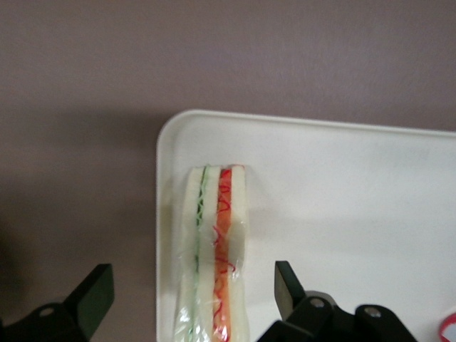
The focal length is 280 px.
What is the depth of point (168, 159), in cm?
24.5
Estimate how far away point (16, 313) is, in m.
0.295
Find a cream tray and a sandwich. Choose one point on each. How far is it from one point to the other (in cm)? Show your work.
Cream tray: pixel (343, 185), depth ~ 25.0 cm
Sandwich: pixel (214, 249), depth ~ 20.4 cm
Offset in the image plane ~ 12.3 cm
Depth offset = 25.0 - 20.4 = 4.6 cm
Total distance = sqrt(offset in the image plane**2 + depth offset**2) = sqrt(12.3**2 + 4.6**2) = 13.1 cm
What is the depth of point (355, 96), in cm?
23.1
